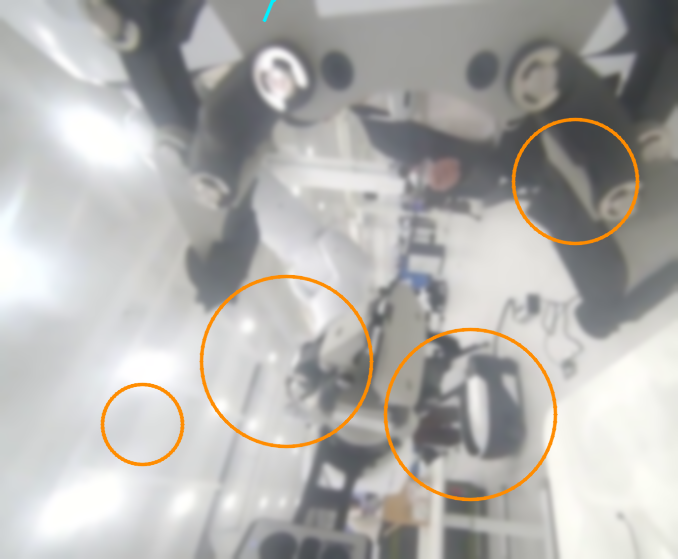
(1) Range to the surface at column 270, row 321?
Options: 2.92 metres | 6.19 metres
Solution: 6.19 metres
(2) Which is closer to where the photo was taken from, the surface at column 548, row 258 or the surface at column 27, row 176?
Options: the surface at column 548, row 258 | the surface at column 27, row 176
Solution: the surface at column 548, row 258
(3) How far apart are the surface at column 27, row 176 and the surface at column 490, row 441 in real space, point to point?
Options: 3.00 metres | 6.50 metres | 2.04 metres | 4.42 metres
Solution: 4.42 metres
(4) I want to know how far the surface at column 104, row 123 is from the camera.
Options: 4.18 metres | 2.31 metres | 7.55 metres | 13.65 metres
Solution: 4.18 metres
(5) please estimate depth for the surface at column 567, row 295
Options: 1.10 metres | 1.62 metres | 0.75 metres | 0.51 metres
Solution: 1.62 metres
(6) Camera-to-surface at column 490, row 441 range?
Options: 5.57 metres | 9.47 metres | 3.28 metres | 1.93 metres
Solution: 1.93 metres
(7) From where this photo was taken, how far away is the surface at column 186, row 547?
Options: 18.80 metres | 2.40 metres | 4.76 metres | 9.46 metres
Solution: 4.76 metres
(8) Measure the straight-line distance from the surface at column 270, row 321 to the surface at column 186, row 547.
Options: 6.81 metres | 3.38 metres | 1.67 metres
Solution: 3.38 metres
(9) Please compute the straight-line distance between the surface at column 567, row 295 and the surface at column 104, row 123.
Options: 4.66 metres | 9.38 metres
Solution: 4.66 metres
